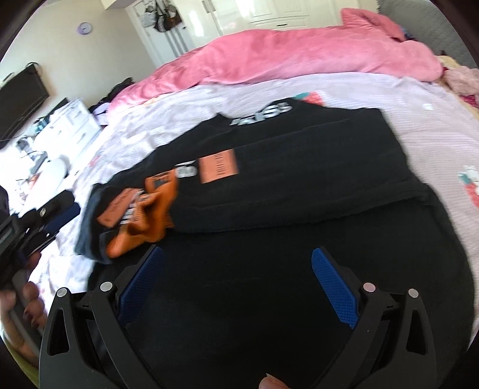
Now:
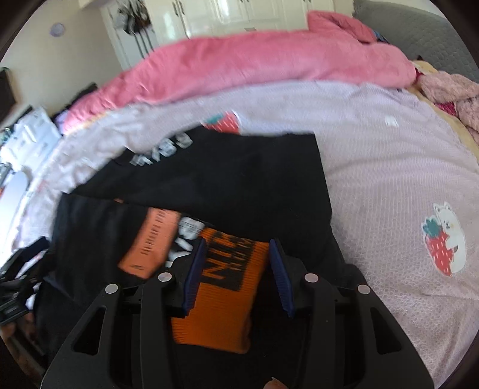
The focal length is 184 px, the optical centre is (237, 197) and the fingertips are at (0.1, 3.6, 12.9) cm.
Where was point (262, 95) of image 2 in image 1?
[329, 81]
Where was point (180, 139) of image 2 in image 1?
[280, 104]
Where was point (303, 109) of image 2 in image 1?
[365, 93]
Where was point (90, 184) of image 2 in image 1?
[180, 143]
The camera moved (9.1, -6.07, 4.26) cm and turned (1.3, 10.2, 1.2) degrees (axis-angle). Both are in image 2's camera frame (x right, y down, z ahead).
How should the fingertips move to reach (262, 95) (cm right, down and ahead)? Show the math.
Same point in image 1: (329, 81)
Lens distortion: too large to triangulate
Estimated depth ≈ 28.5 cm
Right of the camera ≈ 4.2 cm
Down from the camera ≈ -17.8 cm
From the fingertips = (right, down, depth) − fingertips = (4.2, -17.8, 28.5) − (0.1, 3.6, 12.9) = (4.1, -21.4, 15.6) cm
Would the fingertips close on that exact spot? no
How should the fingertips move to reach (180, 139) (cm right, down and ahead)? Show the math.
Same point in image 1: (280, 104)
Lens distortion: too large to triangulate
Estimated depth ≈ 23.0 cm
Right of the camera ≈ -7.8 cm
Down from the camera ≈ -7.8 cm
From the fingertips = (right, down, depth) − fingertips = (-7.8, -7.8, 23.0) − (0.1, 3.6, 12.9) = (-7.9, -11.4, 10.1) cm
Would the fingertips close on that exact spot? no
